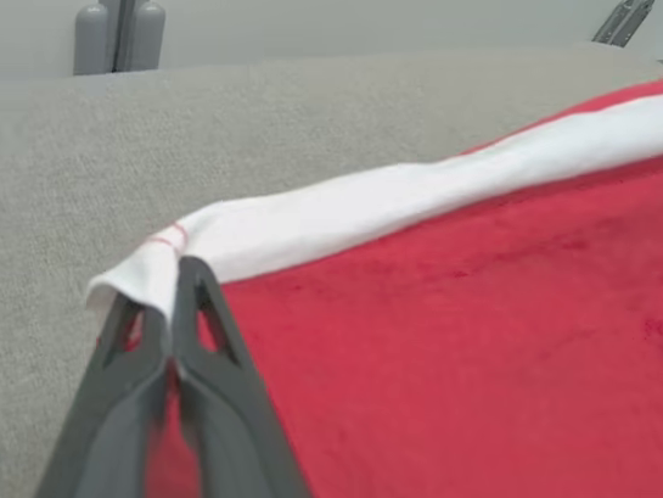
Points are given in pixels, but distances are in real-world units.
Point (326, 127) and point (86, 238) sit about 0.19 metres from each other.
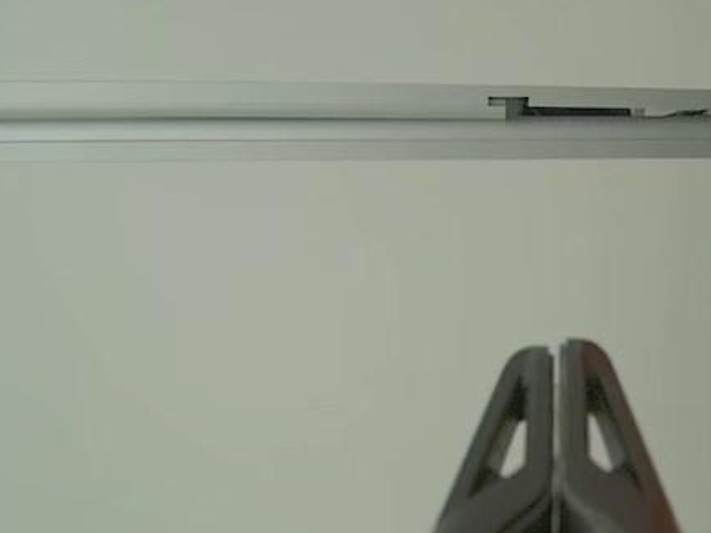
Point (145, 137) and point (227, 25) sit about 0.13 metres from each other.
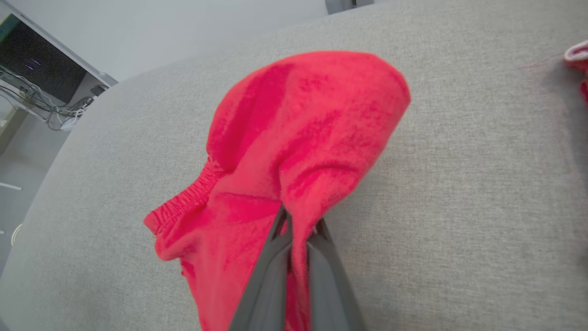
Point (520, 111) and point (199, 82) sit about 0.34 metres from each other.
